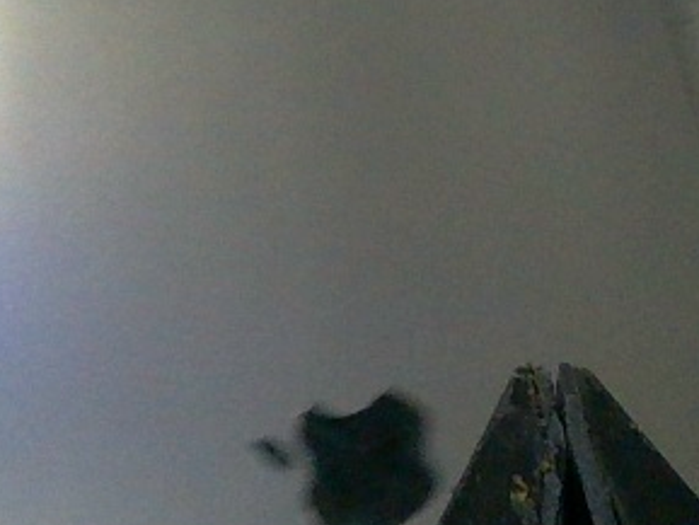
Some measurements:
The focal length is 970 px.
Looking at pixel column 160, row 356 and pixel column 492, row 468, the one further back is pixel column 160, row 356.
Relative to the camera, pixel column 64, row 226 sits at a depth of 0.225 m.
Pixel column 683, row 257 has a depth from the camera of 0.231 m.
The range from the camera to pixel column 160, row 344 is 0.214 m.
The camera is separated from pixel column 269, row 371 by 0.213 m.
